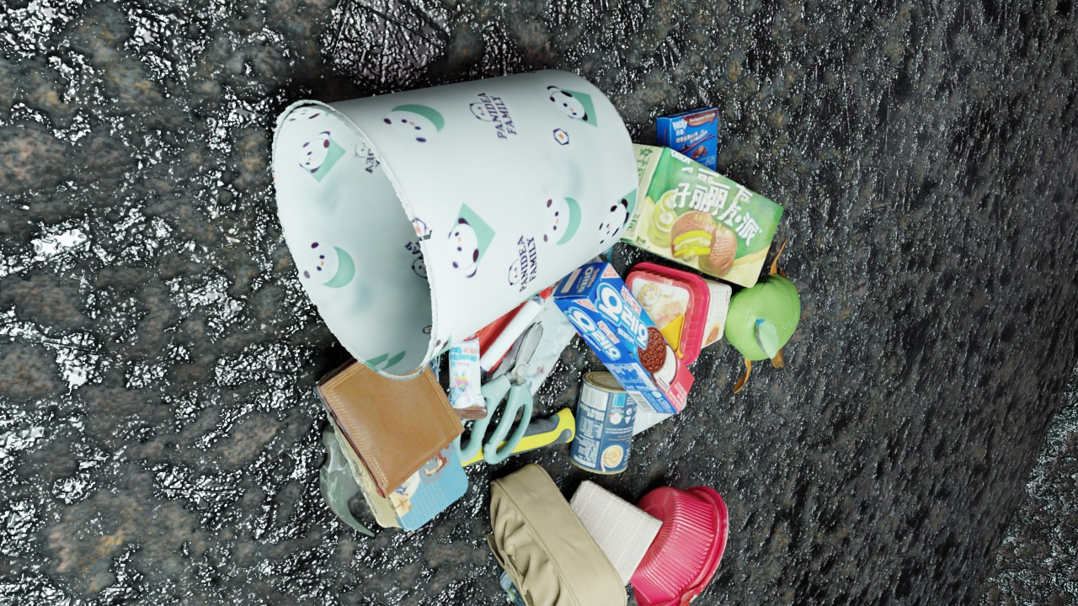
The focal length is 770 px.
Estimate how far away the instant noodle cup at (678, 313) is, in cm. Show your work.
Opposite edges: (632, 266), (698, 357)
Real size ≈ 14.2 cm
Size in pixels = √((698 − 632)² + (357 − 266)²) = 112 px
Depth = focal length × real size / size in pixels = 770 × 14.2 / 112 = 97.6 cm
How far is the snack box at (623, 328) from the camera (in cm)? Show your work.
Opposite edges: (573, 271), (679, 412)
Real size ≈ 20.2 cm
Size in pixels = √((679 − 573)² + (412 − 271)²) = 176 px
Depth = focal length × real size / size in pixels = 770 × 20.2 / 176 = 88.4 cm
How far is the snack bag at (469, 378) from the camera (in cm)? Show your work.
Opposite edges: (461, 341), (469, 420)
Real size ≈ 8.1 cm
Size in pixels = √((469 − 461)² + (420 − 341)²) = 79 px
Depth = focal length × real size / size in pixels = 770 × 8.1 / 79 = 78.9 cm
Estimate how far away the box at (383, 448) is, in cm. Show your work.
Opposite edges: (365, 365), (366, 535)
Real size ≈ 16.4 cm
Size in pixels = √((366 − 365)² + (535 − 365)²) = 170 px
Depth = focal length × real size / size in pixels = 770 × 16.4 / 170 = 74.3 cm
